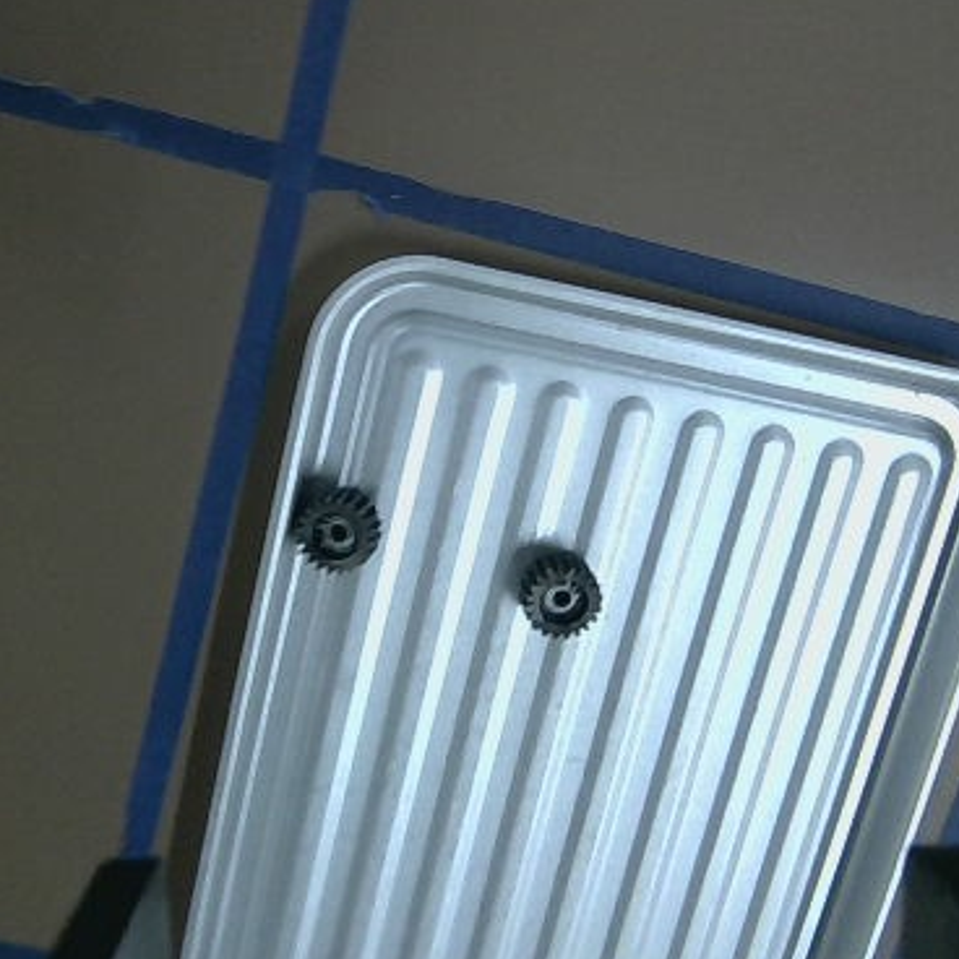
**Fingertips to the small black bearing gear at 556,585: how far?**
0.168 metres

